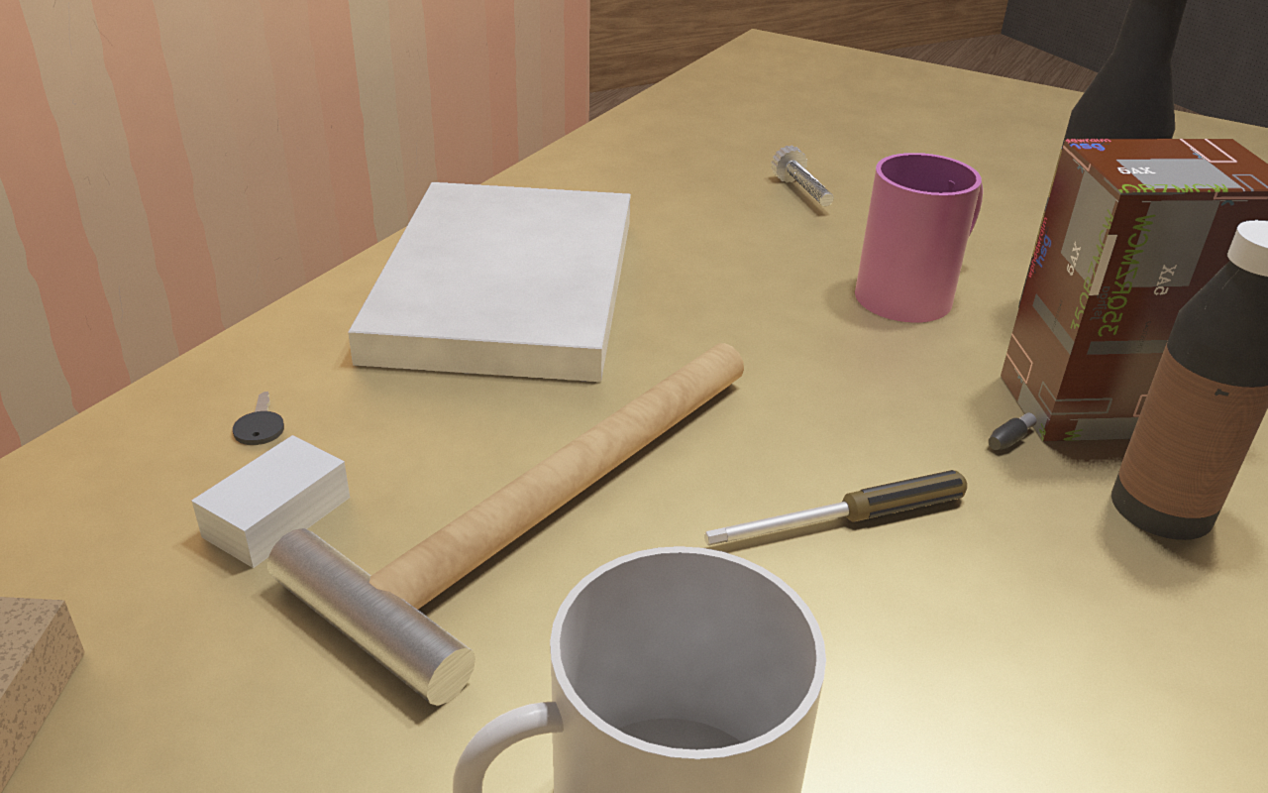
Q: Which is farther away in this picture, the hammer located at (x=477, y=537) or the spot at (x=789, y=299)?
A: spot at (x=789, y=299)
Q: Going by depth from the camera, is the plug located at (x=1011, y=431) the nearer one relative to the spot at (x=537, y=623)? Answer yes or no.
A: no
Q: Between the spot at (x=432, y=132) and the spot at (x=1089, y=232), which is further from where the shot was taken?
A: spot at (x=432, y=132)
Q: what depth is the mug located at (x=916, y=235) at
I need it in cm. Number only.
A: 68.3
